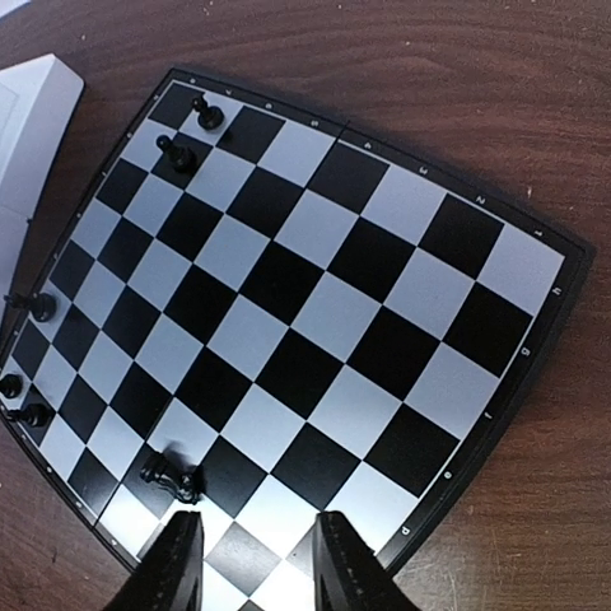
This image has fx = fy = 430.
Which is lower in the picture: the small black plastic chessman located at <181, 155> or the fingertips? the fingertips
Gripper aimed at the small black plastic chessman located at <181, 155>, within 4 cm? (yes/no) no
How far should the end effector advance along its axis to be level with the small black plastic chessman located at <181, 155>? 19.0 cm
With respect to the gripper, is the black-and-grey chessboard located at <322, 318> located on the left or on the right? right
